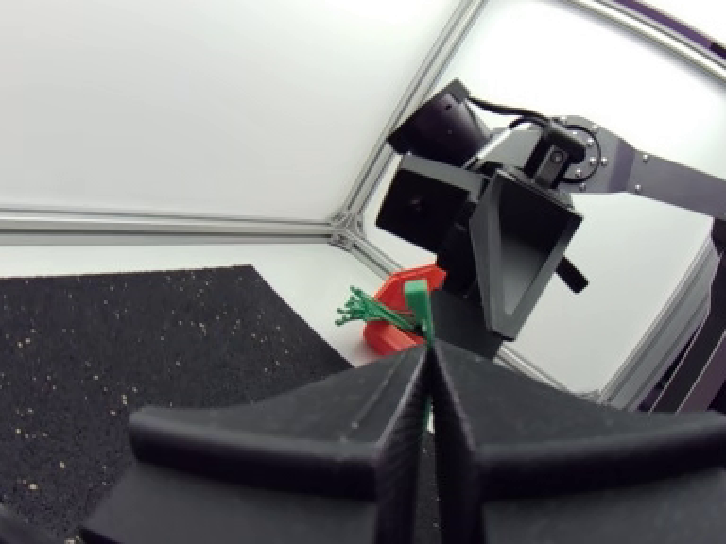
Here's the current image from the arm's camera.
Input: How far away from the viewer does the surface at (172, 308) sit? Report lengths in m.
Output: Approximately 0.499m
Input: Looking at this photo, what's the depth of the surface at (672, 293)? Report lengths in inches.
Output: Approximately 26.2in
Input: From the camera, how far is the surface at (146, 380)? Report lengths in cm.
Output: Approximately 38.4cm
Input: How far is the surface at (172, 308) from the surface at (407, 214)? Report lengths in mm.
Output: Approximately 372mm
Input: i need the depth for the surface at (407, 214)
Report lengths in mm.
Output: Approximately 251mm
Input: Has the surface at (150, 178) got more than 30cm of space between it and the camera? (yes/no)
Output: Yes
